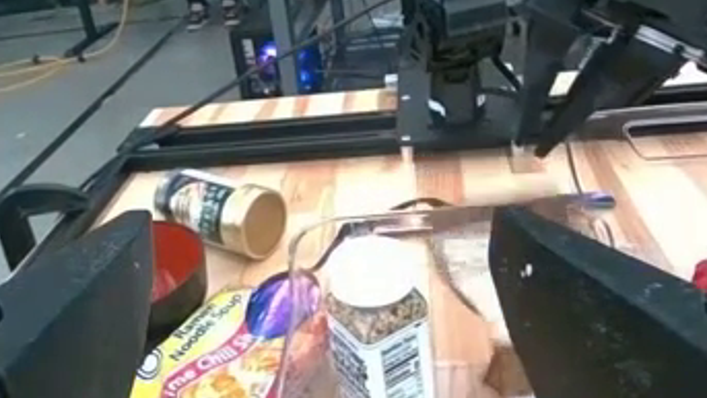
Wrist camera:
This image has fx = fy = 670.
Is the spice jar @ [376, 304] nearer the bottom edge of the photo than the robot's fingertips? Yes.
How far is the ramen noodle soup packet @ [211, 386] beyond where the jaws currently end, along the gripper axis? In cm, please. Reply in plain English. It's 20.7 centimetres.
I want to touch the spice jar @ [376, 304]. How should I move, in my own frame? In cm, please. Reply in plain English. Approximately 4.1 centimetres to the right, 14.4 centimetres down and 18.6 centimetres forward.
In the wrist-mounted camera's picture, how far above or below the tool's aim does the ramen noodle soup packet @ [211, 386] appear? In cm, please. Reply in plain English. Estimate: 21.4 centimetres down.
